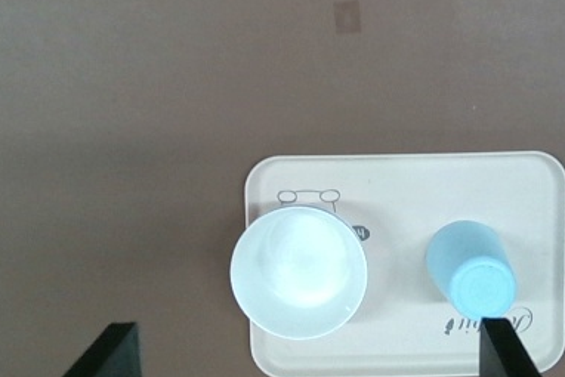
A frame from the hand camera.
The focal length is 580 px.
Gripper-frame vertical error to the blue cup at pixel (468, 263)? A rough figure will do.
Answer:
Move the gripper 9 centimetres down.
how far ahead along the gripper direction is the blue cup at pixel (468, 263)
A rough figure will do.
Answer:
30 centimetres from the fingertips.
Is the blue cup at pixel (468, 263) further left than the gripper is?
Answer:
nope
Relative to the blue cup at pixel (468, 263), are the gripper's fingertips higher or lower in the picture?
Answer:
In the picture, the gripper's fingertips appear lower than the blue cup at pixel (468, 263).
